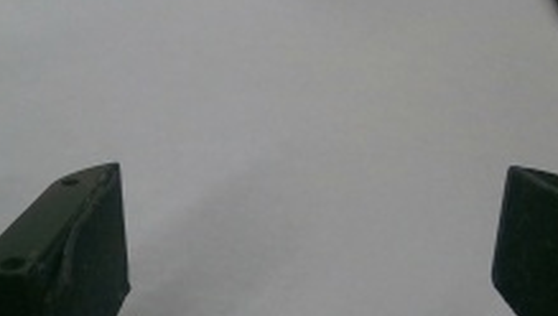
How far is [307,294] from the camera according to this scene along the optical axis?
15.8 centimetres

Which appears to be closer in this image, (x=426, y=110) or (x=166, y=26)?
(x=166, y=26)

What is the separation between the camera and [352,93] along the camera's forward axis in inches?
8.35

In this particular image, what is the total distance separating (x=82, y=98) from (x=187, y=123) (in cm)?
3.2

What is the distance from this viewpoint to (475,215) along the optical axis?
0.20 m

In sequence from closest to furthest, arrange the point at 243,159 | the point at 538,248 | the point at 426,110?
the point at 538,248 → the point at 243,159 → the point at 426,110

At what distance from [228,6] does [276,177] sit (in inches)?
2.93

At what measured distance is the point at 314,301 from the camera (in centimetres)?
15.8

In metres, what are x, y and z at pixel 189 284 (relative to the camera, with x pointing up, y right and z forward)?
(-0.034, -0.024, 0.146)

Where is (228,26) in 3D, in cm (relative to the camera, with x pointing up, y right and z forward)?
(4.8, -1.9, 20.6)

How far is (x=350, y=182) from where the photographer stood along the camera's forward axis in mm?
188

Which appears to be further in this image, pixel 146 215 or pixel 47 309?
pixel 146 215

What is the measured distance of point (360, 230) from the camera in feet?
0.58

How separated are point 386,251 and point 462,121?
0.08 meters

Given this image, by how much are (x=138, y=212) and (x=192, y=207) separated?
0.02m

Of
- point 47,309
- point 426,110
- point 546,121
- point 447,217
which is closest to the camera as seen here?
point 47,309

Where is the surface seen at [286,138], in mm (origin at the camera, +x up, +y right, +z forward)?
(6, 2, 187)

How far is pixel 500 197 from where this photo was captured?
0.21m

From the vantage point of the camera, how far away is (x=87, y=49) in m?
0.17

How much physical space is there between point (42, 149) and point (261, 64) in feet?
0.28

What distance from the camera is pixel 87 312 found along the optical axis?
76mm

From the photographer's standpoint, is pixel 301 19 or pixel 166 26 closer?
pixel 166 26
